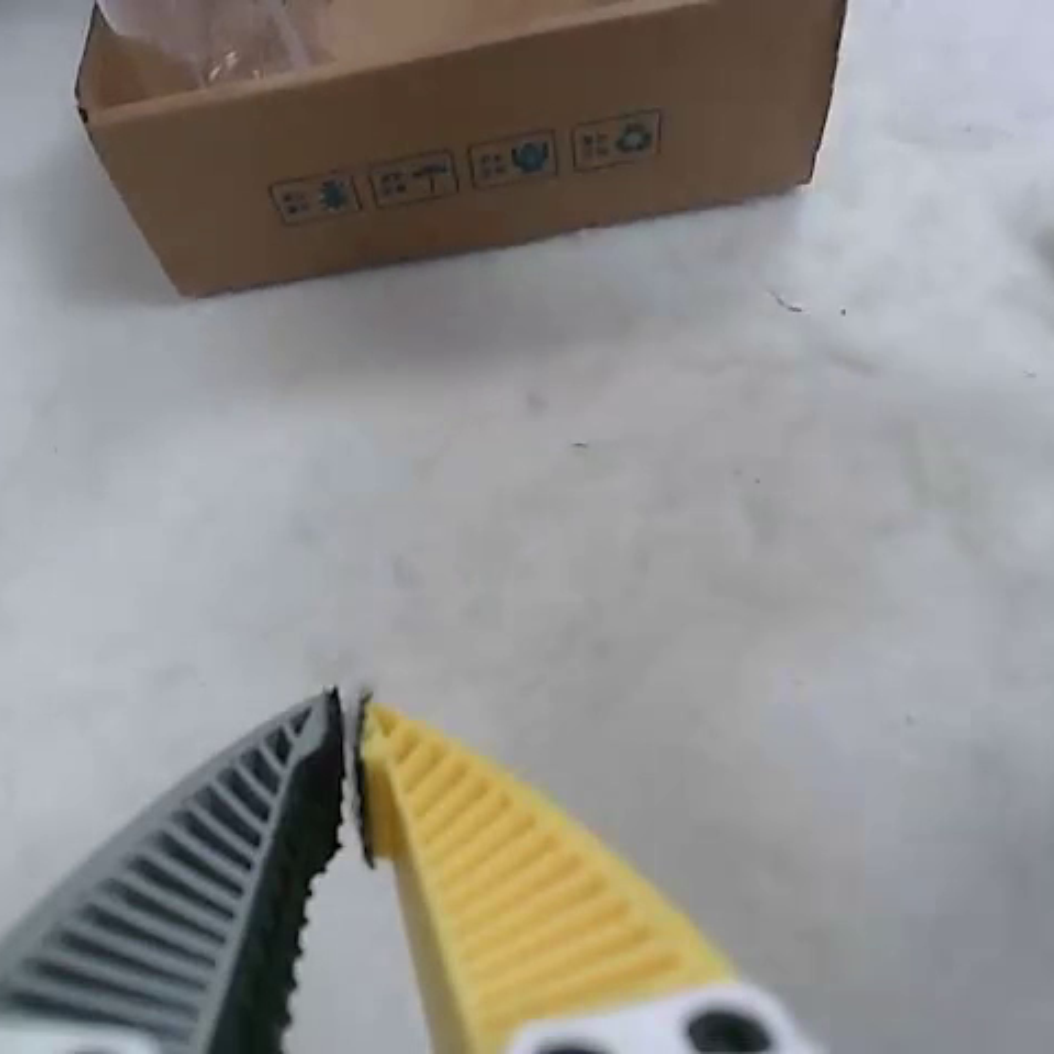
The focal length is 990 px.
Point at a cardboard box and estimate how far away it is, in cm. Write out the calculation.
Position in the image: (464, 121)
Endpoints: (101, 158), (826, 111)
Span in pixels = sqrt((826 - 101)^2 + (158 - 111)^2) = 727 px
Physical span ≈ 17.5 cm
Depth = focal length * physical span / span in pixels = 990 * 17.5 / 727 = 23.8 cm
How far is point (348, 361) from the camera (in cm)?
25.9
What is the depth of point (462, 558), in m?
0.221
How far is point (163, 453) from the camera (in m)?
0.256
